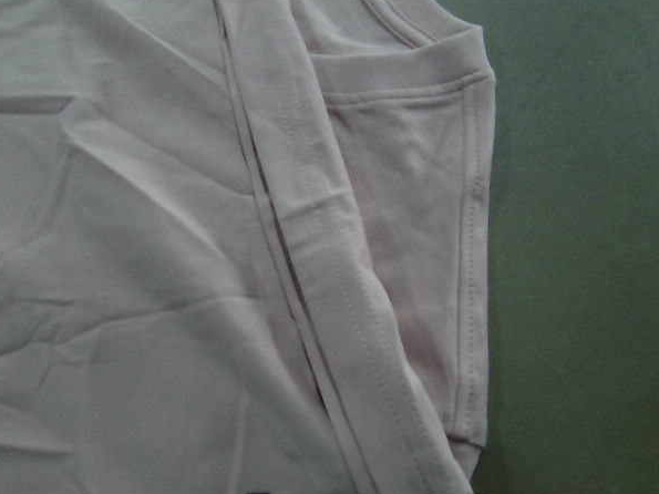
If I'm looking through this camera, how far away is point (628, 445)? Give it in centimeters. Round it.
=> 16
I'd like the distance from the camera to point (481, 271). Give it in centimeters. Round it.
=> 18
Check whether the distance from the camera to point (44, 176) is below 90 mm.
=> Nope.
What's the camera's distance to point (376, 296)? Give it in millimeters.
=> 171
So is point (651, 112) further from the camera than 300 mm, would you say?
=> Nope.
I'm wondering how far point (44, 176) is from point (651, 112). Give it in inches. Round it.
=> 9
